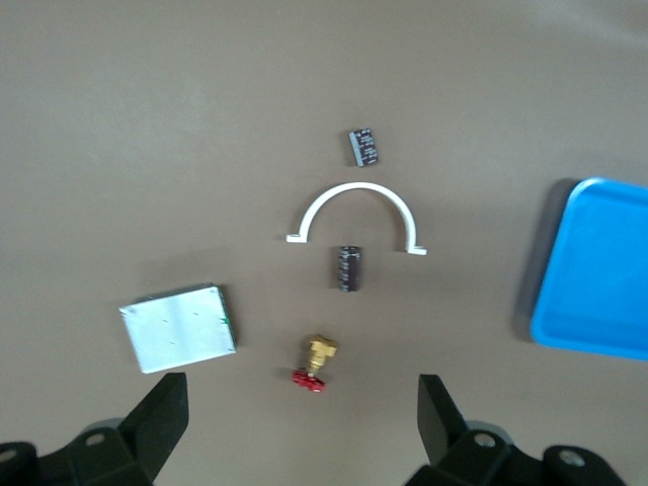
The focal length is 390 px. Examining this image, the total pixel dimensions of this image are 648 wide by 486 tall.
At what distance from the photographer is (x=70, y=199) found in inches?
20.46

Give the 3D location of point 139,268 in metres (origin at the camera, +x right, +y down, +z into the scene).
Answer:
(-0.263, 0.030, 0.547)

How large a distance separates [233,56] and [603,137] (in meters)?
0.55

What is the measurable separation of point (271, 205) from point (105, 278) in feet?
0.83

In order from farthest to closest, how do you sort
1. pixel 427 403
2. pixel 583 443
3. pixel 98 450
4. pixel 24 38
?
pixel 583 443
pixel 24 38
pixel 427 403
pixel 98 450

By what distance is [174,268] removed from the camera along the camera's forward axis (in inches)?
21.74

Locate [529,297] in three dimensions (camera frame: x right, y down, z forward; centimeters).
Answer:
(32.1, 7.9, 62.1)

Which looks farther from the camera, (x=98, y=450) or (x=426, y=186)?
(x=426, y=186)

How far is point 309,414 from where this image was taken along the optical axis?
620mm

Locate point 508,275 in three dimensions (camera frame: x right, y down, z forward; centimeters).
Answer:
(28.3, 4.4, 61.0)

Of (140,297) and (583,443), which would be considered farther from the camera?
(583,443)

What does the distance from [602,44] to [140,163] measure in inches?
26.33

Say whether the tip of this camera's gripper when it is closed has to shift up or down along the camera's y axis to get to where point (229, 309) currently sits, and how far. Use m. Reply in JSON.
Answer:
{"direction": "down", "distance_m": 0.028}

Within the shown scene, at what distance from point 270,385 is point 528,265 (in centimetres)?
44.0

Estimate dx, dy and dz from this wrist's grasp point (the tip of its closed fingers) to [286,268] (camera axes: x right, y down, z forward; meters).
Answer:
(-0.049, -0.031, 0.406)

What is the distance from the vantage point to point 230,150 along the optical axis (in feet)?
1.74

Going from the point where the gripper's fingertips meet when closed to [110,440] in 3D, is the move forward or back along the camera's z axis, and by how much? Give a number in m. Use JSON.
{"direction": "back", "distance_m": 0.061}

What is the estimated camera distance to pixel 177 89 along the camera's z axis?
50.8cm

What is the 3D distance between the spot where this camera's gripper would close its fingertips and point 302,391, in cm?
47.6

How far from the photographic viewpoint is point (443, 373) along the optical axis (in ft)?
2.07

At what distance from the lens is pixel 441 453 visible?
0.379 ft

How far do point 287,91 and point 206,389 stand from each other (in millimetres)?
448

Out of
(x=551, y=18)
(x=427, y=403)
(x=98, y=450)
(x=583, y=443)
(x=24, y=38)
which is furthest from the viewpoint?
(x=583, y=443)

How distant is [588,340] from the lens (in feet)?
2.04

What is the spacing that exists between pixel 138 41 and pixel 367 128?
31.1 centimetres

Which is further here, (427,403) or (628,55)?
(628,55)

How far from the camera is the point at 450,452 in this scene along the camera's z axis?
0.335ft
